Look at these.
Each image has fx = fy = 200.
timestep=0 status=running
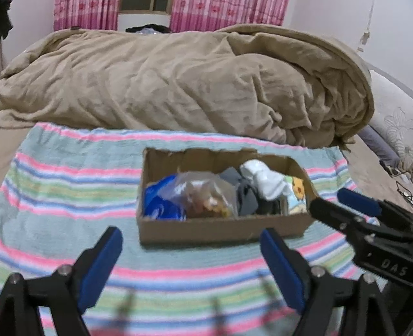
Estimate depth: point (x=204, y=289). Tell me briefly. Looks like 20.1 centimeters.
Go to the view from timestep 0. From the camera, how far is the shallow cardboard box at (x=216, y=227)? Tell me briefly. The shallow cardboard box at (x=216, y=227) sits about 21.7 centimeters away.
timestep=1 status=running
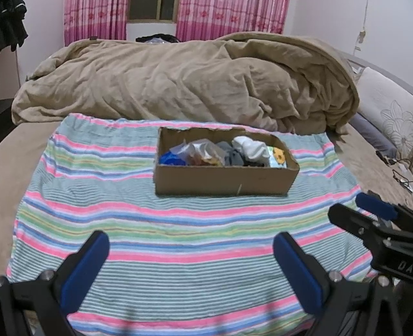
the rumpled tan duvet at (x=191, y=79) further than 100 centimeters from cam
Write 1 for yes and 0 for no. 0
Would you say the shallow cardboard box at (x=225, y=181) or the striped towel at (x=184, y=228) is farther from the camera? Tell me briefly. I'd go with the shallow cardboard box.
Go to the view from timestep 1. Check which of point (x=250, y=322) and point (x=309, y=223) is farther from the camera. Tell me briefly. Point (x=309, y=223) is deeper.
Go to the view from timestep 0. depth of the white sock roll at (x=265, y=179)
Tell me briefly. About 25.9 centimeters from the camera.
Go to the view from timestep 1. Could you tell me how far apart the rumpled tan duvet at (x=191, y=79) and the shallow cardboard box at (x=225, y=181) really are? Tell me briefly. Best guess: 33.6 centimeters.
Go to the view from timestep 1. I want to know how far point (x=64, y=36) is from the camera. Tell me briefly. It's roughly 179.4 centimeters from the lens.
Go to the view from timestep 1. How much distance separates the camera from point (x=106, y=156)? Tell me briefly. The depth is 38.9 centimeters.
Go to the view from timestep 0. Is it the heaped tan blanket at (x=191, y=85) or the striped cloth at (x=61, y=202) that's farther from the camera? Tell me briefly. The heaped tan blanket is farther.
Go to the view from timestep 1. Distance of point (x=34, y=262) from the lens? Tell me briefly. I'd estimate 17.7 centimeters.
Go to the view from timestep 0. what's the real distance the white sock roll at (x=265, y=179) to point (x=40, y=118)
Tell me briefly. It comes to 53.6 centimeters.
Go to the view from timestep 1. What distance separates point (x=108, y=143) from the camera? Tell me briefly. The depth is 40.9 centimeters.
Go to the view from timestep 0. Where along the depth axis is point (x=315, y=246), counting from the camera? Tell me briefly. Approximately 28.1 centimeters.
